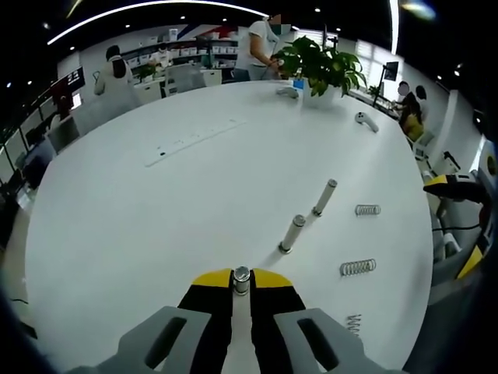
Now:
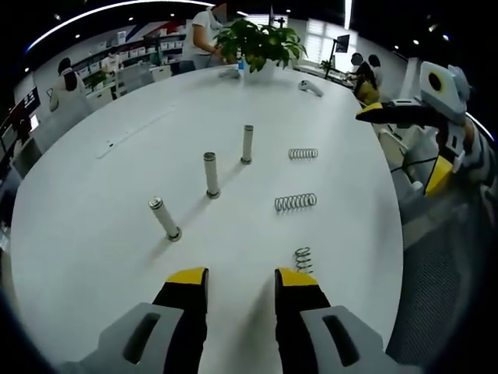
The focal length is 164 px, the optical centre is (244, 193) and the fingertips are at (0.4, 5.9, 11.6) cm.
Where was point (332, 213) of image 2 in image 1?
[383, 278]
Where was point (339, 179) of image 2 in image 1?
[393, 241]
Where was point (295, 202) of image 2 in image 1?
[358, 268]
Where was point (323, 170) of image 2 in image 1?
[382, 230]
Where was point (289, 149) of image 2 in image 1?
[356, 205]
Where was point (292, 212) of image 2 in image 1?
[353, 276]
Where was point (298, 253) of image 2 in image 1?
[351, 318]
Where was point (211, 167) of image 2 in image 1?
[297, 230]
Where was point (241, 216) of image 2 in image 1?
[310, 278]
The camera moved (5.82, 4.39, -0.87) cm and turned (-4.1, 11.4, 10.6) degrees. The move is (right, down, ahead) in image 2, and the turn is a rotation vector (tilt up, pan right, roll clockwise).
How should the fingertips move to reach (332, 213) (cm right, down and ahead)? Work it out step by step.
Match in image 1: (383, 278)
Lens distortion: too large to triangulate
Depth: about 19.1 cm
Right of the camera: about 11.5 cm
Down from the camera: about 2.6 cm
Offset = (right, down, depth) - fingertips = (11.5, 2.6, 19.1) - (0.4, 5.9, 11.6) = (11.1, -3.3, 7.5) cm
Between the fingers? no
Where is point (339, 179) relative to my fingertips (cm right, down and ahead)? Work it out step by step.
Match in image 1: (393, 241)
Lens distortion: too large to triangulate
Depth: about 23.4 cm
Right of the camera: about 15.4 cm
Down from the camera: about -2.2 cm
Offset = (right, down, depth) - fingertips = (15.4, -2.2, 23.4) - (0.4, 5.9, 11.6) = (15.0, -8.1, 11.8) cm
Between the fingers? no
